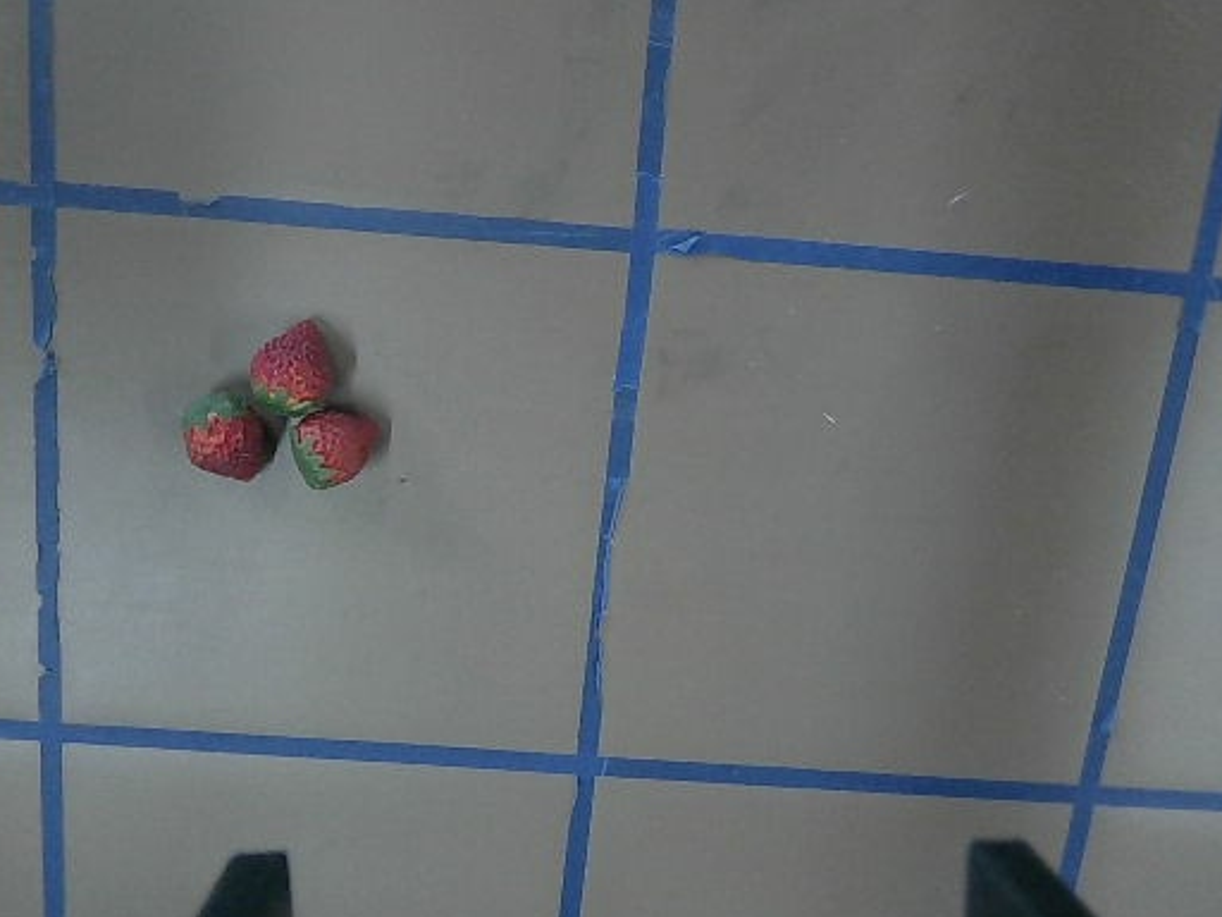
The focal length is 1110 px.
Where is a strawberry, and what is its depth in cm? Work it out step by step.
Position in the image: (230, 440)
Edge pixels: (200, 402), (252, 476)
Size in pixels = sqrt((252 - 200)**2 + (476 - 402)**2) = 90 px
Physical size ~ 3.7 cm
Depth = focal length * physical size / size in pixels = 1110 * 3.7 / 90 = 45.6 cm
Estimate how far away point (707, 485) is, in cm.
48.2
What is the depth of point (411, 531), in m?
0.484
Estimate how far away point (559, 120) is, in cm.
44.5
